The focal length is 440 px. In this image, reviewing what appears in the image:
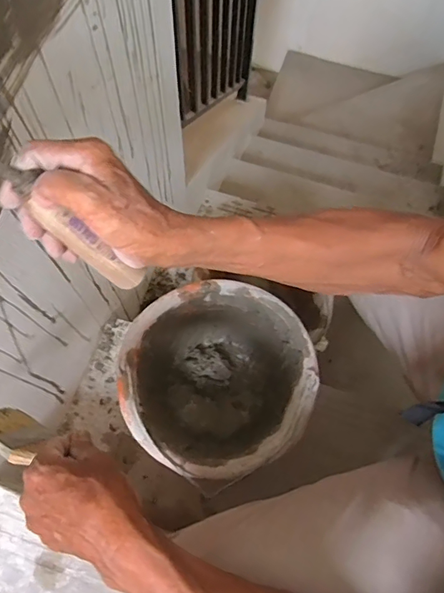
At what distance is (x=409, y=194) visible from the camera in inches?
66.60

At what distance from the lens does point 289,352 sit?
613 millimetres

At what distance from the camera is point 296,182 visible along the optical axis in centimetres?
151.2

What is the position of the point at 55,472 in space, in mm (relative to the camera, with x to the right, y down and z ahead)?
(-128, 136, 339)

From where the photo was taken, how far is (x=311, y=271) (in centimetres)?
38.6

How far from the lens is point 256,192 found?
4.985 ft

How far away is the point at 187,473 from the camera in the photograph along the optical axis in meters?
0.53

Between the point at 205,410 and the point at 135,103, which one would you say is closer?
the point at 135,103

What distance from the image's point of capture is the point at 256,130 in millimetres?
1864

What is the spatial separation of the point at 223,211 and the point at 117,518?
3.407 feet

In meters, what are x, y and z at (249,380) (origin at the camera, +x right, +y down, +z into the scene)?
(0.043, 0.133, 0.701)

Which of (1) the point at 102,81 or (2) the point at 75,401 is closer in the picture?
(1) the point at 102,81

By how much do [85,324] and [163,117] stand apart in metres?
0.38

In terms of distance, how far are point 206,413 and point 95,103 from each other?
1.505ft

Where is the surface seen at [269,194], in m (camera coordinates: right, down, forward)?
(0.161, -0.346, 1.515)

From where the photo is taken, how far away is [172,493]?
655mm

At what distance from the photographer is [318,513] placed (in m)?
0.40

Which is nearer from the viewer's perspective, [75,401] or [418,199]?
[75,401]

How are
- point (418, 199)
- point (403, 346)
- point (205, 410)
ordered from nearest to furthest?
1. point (403, 346)
2. point (205, 410)
3. point (418, 199)

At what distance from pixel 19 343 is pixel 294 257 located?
1.059ft

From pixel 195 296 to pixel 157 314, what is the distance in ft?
0.19

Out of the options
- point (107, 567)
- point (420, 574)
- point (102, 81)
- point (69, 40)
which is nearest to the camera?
point (107, 567)

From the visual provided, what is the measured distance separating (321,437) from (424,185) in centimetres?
132.0
